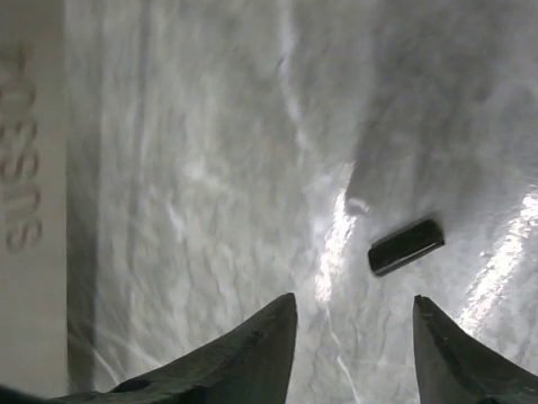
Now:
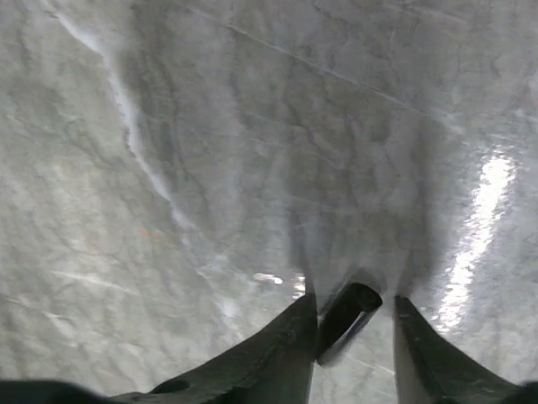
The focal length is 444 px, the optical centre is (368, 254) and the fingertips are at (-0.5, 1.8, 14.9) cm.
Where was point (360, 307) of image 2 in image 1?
[431, 239]
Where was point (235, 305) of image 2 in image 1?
[324, 224]
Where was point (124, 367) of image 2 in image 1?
[215, 267]
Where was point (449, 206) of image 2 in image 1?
[524, 164]
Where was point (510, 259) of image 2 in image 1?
out of view
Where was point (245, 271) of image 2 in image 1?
[342, 195]
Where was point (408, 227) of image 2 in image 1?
[486, 177]
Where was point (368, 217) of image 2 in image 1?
[456, 163]
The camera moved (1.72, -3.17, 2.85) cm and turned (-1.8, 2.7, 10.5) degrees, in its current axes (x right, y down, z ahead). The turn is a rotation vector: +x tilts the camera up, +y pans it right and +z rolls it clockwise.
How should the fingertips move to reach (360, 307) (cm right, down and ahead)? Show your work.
Same point in image 1: (431, 239)
Lens distortion: small
Without the rotation = (431, 239) rotated by (1.8, -2.7, -10.5) degrees = (405, 216)
Disparity in y = 216 - 307 = -91 px
Pixels from centre = 216 - 254 = -38 px
Depth = (focal length · move down - pixels from centre · move ahead) / disparity = (444 · (-3.17) - (-38) · 2.85) / (-91) = (-1407.48 - (-108.3)) / (-91) = -1299.18 / (-91) = 14.3 cm
Right of the camera = (x - centre x) · depth / focal length = (360 - 368) · 14.3 / 444 = -0.3 cm
Down from the camera = (y - centre y) · depth / focal length = (307 - 254) · 14.3 / 444 = 1.7 cm
From the fingertips = (right, down, depth) - fingertips = (-0.3, 1.7, 14.3) - (-0.5, 1.8, 14.9) = (0.2, -0.1, -0.6) cm
Would closing now pinch that exact spot? yes
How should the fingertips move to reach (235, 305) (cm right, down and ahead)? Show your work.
Same point in image 1: (324, 224)
Lens distortion: small
Without the rotation = (324, 224) rotated by (1.8, -2.7, -10.5) degrees = (297, 220)
Disparity in y = 220 - 305 = -85 px
Pixels from centre = 220 - 254 = -34 px
Depth = (focal length · move down - pixels from centre · move ahead) / disparity = (444 · (-3.17) - (-34) · 2.85) / (-85) = (-1407.48 - (-96.9)) / (-85) = -1310.58 / (-85) = 15.4 cm
Right of the camera = (x - centre x) · depth / focal length = (235 - 368) · 15.4 / 444 = -4.6 cm
Down from the camera = (y - centre y) · depth / focal length = (305 - 254) · 15.4 / 444 = 1.8 cm
From the fingertips = (right, down, depth) - fingertips = (-4.6, 1.8, 15.4) - (-0.5, 1.8, 14.9) = (-4.1, 0.0, 0.5) cm
Would closing now pinch that exact spot? maybe
